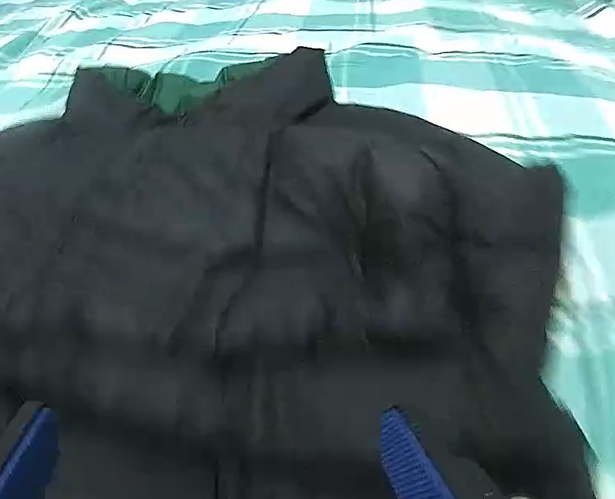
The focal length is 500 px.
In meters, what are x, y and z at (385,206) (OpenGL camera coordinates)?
(0.042, 0.023, -0.268)

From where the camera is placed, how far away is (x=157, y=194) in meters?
0.268

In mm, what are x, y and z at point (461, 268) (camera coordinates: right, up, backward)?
(75, -9, -233)

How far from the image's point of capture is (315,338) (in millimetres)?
202

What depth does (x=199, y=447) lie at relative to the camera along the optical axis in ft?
0.581

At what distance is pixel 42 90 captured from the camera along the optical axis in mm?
542

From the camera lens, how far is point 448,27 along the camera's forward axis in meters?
0.586

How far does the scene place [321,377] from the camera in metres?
0.190

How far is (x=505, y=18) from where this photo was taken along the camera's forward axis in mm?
621

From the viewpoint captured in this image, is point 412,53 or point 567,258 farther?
point 412,53

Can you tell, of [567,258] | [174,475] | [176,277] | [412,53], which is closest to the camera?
[174,475]

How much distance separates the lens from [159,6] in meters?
0.783

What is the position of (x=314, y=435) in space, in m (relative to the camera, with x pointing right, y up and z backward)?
(0.004, -0.068, -0.175)

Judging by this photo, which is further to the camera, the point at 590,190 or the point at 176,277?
the point at 590,190

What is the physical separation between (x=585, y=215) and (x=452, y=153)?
0.377ft

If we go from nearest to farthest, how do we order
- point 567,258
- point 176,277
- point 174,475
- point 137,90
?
1. point 174,475
2. point 176,277
3. point 567,258
4. point 137,90

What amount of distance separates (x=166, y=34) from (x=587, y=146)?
567mm

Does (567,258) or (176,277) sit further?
(567,258)

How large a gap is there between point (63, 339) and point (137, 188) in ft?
0.345

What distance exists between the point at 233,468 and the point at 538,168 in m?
0.245

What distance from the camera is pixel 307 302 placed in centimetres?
21.6

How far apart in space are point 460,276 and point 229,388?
119 millimetres

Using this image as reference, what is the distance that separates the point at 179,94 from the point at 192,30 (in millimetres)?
313
